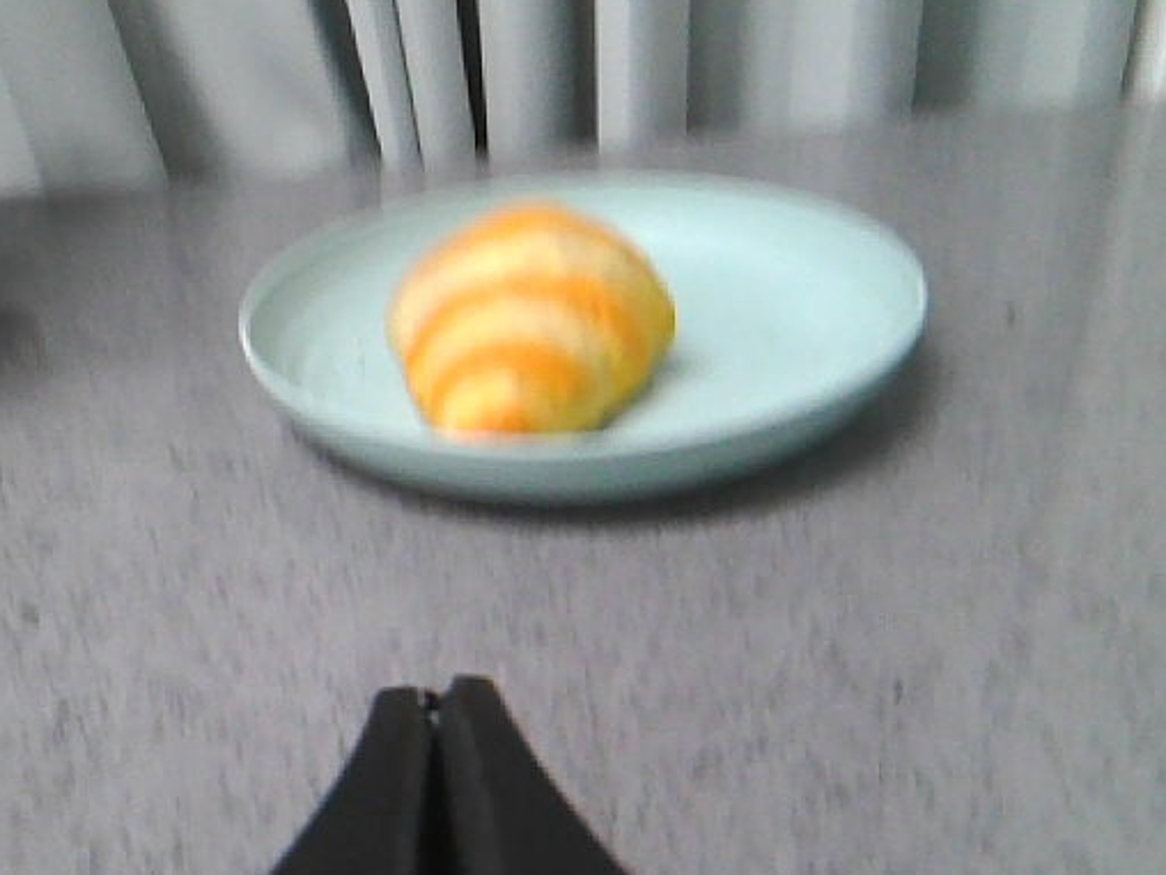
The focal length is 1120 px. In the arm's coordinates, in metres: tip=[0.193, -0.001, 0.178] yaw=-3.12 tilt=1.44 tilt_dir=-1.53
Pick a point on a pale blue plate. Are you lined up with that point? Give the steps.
Pale blue plate: pixel (804, 279)
Going straight down, the gripper lands: below the image
Offset right in the image ~ 0.113 m
Offset up in the image ~ 0.262 m
Image right, in the arm's axes = (cos(yaw), sin(yaw)) = (cos(-3.12), sin(-3.12)) = (-1.000, -0.022)
Image up, in the arm's axes = (-sin(yaw), cos(yaw)) = (0.022, -1.000)
Move = offset right * image right + offset up * image up = 0.113 * (-1.000, -0.022) + 0.262 * (0.022, -1.000) = (-0.107, -0.264) m
Goal = tip + move = (0.193, -0.001) + (-0.107, -0.264) = (0.086, -0.265) m
Distance to move = sqrt((-0.107)**2 + (-0.264)**2) = 0.285 m
Lined up (within 0.02 m)? 0.285 >= 0.02, so no
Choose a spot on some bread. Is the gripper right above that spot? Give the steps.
Bread: pixel (533, 320)
Going straight down, the gripper lands: below the image
Offset right in the image ~ 0.021 m
Offset up in the image ~ 0.186 m
Image right, in the arm's axes = (cos(yaw), sin(yaw)) = (cos(-3.12), sin(-3.12)) = (-1.000, -0.022)
Image up, in the arm's axes = (-sin(yaw), cos(yaw)) = (0.022, -1.000)
Move = offset right * image right + offset up * image up = 0.021 * (-1.000, -0.022) + 0.186 * (0.022, -1.000) = (-0.017, -0.186) m
Goal = tip + move = (0.193, -0.001) + (-0.017, -0.186) = (0.176, -0.187) m
Distance to move = sqrt((-0.017)**2 + (-0.186)**2) = 0.187 m
Lined up (within 0.02 m)? 0.187 >= 0.02, so no
